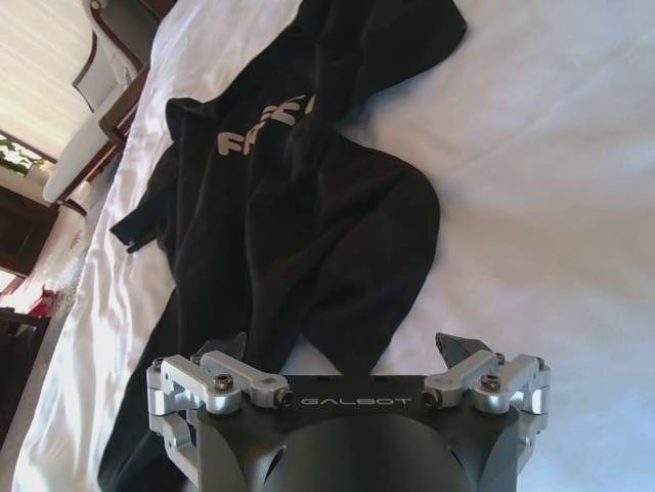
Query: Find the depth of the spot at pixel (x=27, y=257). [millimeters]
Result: It's roughly 4235 millimeters from the lens.
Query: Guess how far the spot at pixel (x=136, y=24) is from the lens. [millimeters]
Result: Approximately 2803 millimeters.
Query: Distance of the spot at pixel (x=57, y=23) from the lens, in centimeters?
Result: The camera is 312.5 centimeters from the spot at pixel (x=57, y=23).
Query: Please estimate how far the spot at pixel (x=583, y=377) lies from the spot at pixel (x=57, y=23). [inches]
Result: Estimated: 161.4 inches.
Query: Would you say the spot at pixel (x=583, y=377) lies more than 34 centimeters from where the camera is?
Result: No.
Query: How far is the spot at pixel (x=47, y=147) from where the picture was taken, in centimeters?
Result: The depth is 392.5 centimeters.
